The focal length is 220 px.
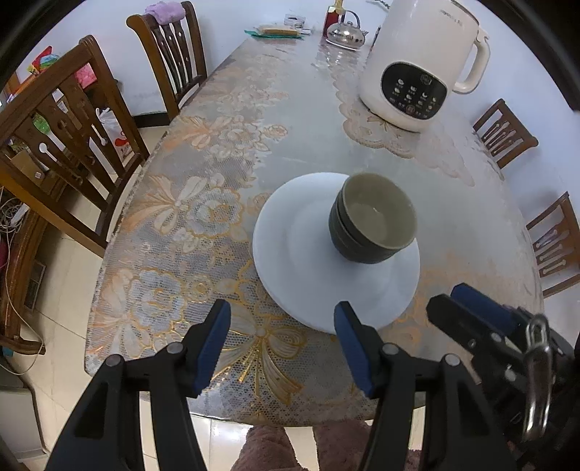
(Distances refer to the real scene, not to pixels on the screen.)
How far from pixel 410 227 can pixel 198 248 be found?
175 mm

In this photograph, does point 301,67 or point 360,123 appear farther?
point 301,67

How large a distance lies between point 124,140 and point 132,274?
1.403m

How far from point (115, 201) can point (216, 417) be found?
23.53 inches

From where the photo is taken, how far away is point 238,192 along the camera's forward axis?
8.66 inches

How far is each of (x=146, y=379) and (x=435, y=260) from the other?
28.1 centimetres

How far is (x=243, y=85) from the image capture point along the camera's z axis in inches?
12.82

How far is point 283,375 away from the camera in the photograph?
15.5cm

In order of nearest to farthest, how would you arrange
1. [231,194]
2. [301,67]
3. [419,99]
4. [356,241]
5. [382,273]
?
[356,241]
[382,273]
[231,194]
[419,99]
[301,67]

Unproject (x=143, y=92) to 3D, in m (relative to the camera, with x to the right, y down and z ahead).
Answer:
(-0.944, -1.070, 1.031)

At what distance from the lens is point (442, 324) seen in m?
0.095

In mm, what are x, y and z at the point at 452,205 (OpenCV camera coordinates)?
(262, -63, 259)

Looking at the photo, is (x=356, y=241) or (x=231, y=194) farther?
(x=231, y=194)

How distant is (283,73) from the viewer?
1.202 feet

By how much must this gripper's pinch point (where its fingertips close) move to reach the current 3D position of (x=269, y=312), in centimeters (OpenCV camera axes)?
(-0.8, 1.9, 4.5)

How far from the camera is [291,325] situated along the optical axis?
0.173 m

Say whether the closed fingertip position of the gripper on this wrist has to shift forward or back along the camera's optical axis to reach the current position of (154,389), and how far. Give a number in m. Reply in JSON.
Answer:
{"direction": "back", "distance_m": 0.078}

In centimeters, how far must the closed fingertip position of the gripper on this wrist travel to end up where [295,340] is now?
5.6

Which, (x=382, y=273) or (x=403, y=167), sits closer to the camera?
(x=382, y=273)

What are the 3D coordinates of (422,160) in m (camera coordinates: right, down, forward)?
(0.234, -0.144, 0.292)

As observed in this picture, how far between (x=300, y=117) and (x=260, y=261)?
0.808ft

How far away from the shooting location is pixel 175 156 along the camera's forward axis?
0.771 feet

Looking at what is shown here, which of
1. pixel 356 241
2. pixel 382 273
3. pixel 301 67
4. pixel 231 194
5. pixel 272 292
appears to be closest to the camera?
pixel 356 241

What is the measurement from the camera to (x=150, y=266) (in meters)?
0.178

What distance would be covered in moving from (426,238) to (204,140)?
0.301 m

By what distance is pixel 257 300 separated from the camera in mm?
178

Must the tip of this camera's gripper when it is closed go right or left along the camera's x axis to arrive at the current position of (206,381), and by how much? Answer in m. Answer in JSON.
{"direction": "left", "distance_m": 0.030}
